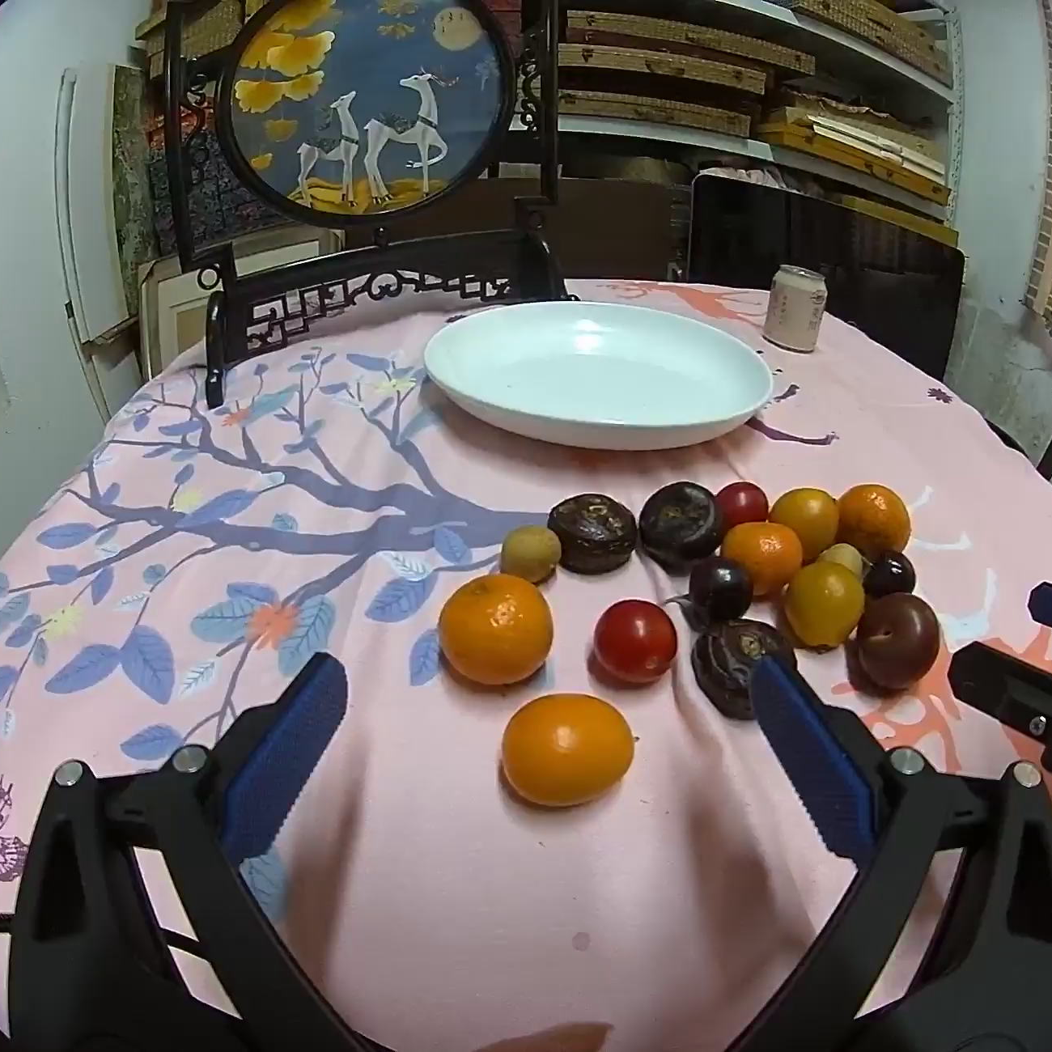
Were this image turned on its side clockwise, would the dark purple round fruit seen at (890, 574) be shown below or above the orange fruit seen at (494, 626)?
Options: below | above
below
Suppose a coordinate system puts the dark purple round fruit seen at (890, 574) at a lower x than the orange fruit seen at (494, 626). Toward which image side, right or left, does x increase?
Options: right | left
left
